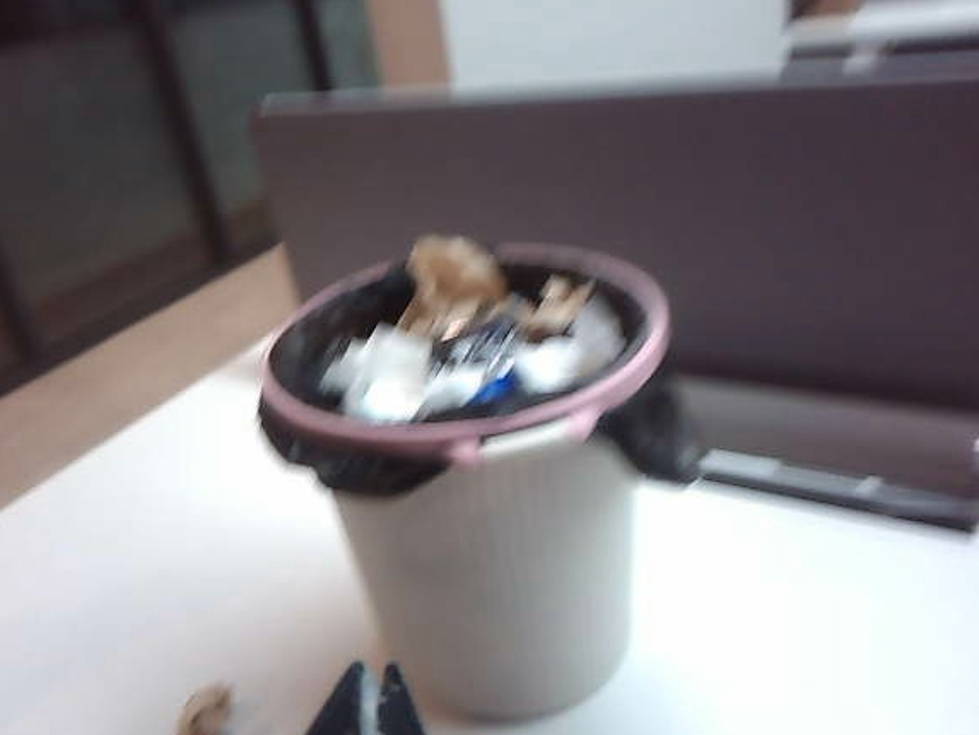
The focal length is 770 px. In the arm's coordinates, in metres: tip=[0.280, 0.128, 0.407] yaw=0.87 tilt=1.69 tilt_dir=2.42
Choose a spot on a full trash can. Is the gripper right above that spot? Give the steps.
Full trash can: at (484, 566)
Where the gripper would land: below the picture
Error right in the picture ≈ -0.010 m
Error up in the picture ≈ 0.281 m
Picture right, in the arm's axes = (cos(yaw), sin(yaw)) = (cos(0.87), sin(0.87)) = (0.645, 0.764)
Picture up, in the arm's axes = (-sin(yaw), cos(yaw)) = (-0.764, 0.645)
Move = error right × picture right + error up × picture up = -0.010 × (0.645, 0.764) + 0.281 × (-0.764, 0.645) = (-0.221, 0.174) m
Goal = tip + move = (0.280, 0.128) + (-0.221, 0.174) = (0.059, 0.302) m
Distance to move = √((-0.221)² + 0.174²) = 0.281 m
Lined up (within 0.02 m)? 0.281 ≥ 0.02, so no
